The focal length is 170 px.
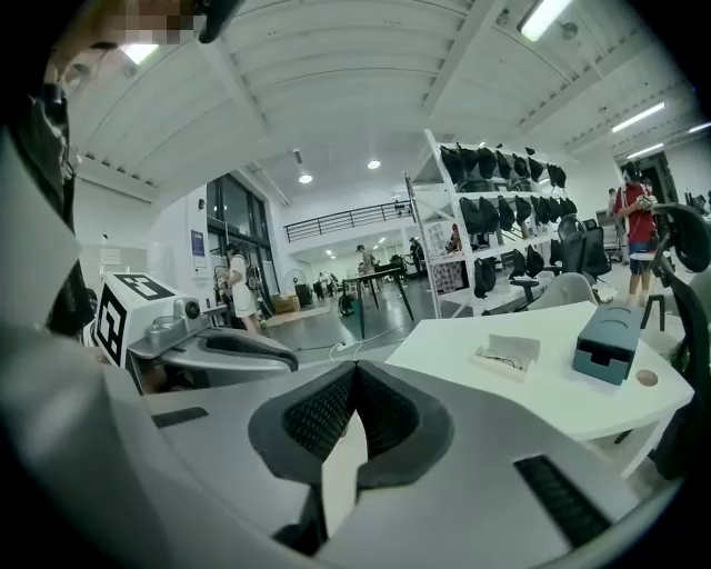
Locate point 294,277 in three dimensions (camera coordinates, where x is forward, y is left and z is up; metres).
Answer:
(6.552, 2.518, 0.149)

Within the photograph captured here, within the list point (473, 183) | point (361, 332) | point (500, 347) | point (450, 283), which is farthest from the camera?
point (450, 283)

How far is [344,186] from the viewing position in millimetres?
6670

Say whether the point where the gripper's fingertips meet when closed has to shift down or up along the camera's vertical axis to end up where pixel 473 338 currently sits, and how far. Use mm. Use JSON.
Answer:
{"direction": "down", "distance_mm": 163}

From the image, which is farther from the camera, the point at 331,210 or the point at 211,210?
the point at 331,210

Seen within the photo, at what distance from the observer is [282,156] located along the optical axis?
447.7 cm

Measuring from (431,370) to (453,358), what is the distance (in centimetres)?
9.2

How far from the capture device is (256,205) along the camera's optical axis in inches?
229.73

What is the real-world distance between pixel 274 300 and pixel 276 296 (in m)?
0.16

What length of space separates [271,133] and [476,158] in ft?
6.73

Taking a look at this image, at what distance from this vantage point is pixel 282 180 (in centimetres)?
576.0

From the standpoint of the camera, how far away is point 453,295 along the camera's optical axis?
1546mm

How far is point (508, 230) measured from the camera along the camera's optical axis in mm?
1030

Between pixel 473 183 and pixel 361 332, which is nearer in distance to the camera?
pixel 473 183

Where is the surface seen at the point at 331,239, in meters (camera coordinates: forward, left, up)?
(6.683, 1.047, 1.687)

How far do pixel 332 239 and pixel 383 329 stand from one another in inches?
207.02

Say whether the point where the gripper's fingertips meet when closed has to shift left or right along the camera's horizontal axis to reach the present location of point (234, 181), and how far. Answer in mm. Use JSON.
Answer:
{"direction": "left", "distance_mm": 4057}

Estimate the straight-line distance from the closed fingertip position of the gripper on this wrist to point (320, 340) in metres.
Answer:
2.34

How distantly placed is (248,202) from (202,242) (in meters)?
3.62

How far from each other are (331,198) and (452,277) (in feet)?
19.28

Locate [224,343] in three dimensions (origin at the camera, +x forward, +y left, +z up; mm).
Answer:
(133, 128, -61)

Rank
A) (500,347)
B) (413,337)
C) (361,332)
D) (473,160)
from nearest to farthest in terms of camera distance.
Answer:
(500,347), (413,337), (473,160), (361,332)

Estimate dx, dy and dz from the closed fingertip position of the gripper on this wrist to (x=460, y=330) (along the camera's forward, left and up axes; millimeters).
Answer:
(526, -443, -157)

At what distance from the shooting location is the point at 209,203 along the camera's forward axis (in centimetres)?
323.4

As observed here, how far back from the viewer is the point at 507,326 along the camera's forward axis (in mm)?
527

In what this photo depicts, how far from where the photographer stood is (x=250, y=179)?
15.452 feet

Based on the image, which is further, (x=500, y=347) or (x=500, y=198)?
(x=500, y=198)
